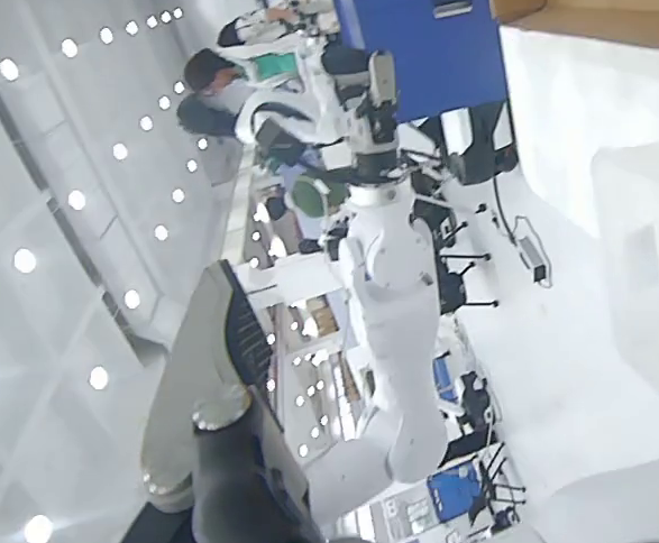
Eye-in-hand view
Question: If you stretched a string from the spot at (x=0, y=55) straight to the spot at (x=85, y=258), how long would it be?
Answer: Approx. 210.8 centimetres.

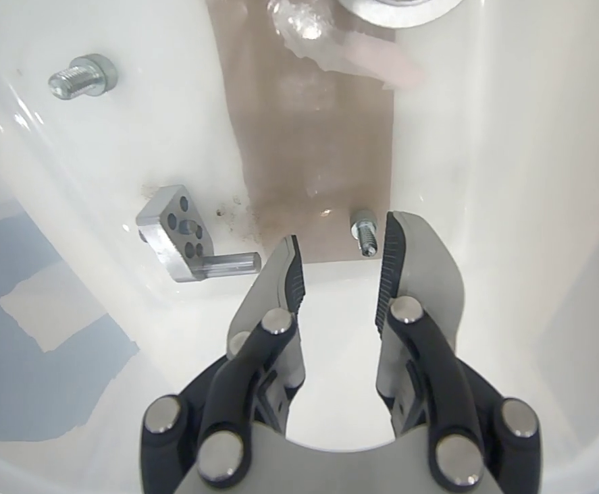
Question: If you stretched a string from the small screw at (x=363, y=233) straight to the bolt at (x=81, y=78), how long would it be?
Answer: Approx. 11.3 centimetres.

